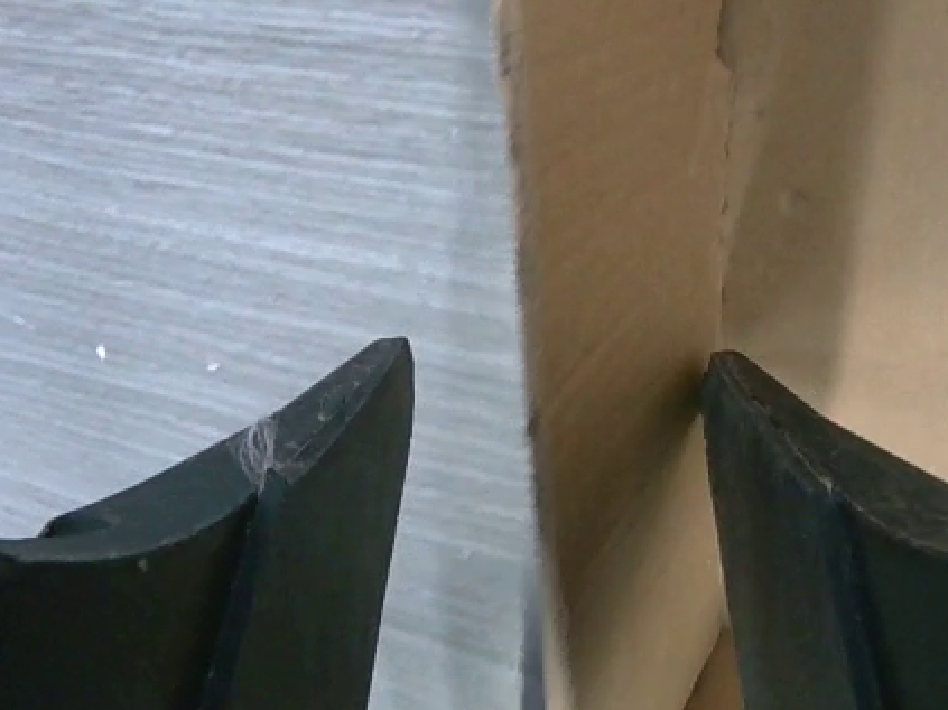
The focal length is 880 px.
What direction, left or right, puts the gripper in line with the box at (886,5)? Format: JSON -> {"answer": "right"}
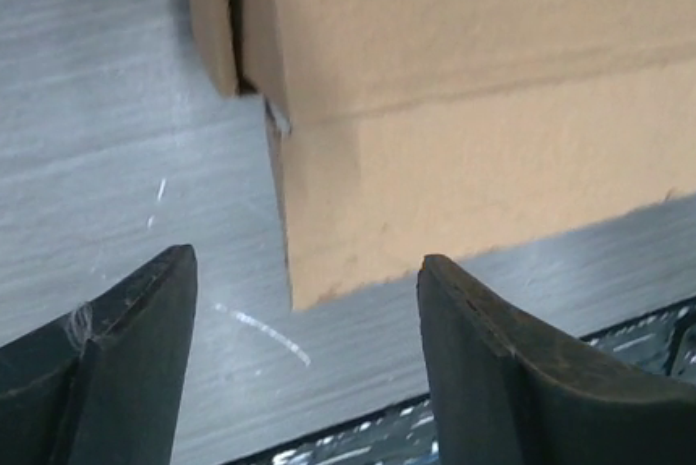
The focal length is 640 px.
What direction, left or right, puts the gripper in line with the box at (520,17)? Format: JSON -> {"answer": "right"}
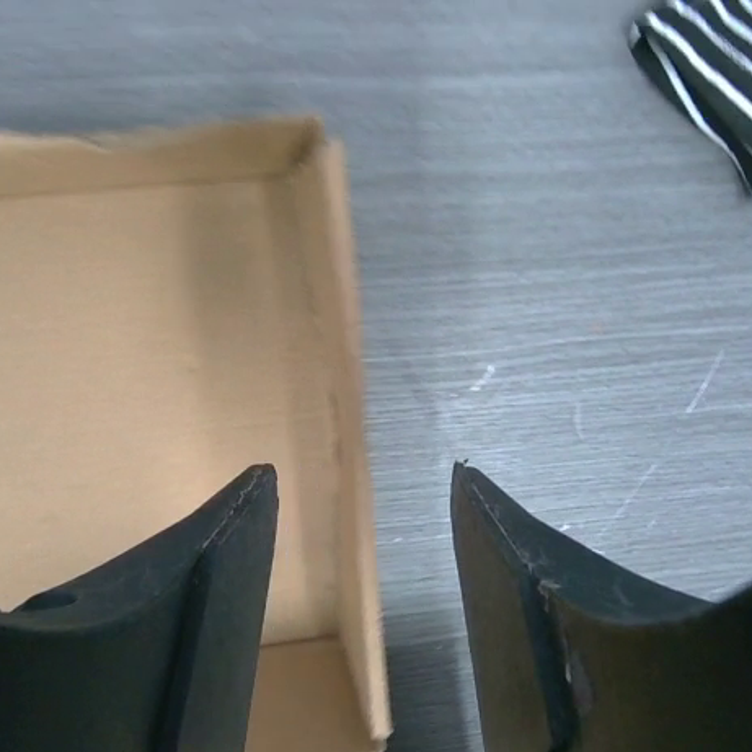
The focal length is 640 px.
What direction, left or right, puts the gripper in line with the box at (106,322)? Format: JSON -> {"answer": "left"}
